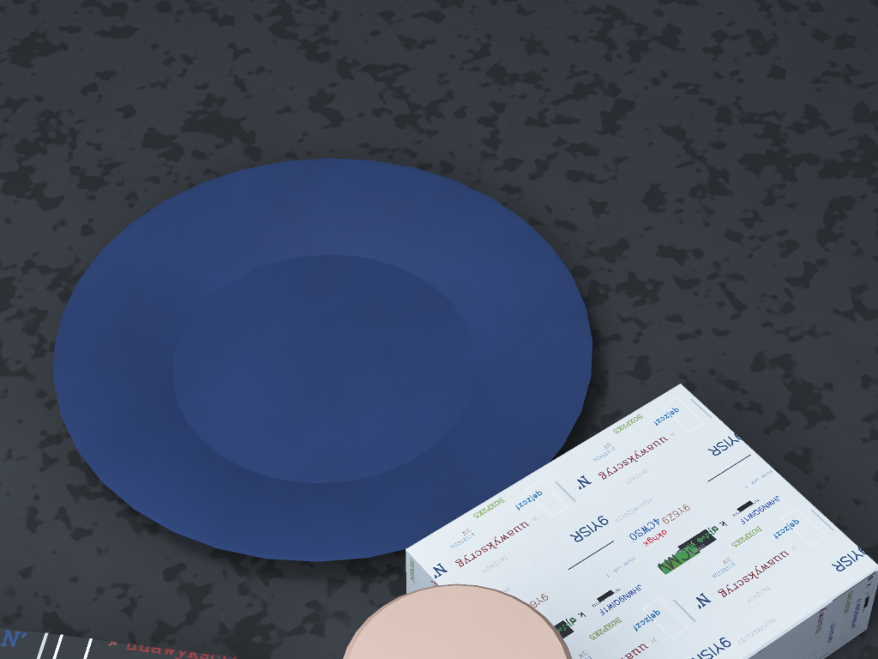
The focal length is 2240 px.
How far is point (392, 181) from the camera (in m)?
0.910
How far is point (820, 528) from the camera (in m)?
0.763
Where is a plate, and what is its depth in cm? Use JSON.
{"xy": [321, 358], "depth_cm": 86.0}
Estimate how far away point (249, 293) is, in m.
0.883
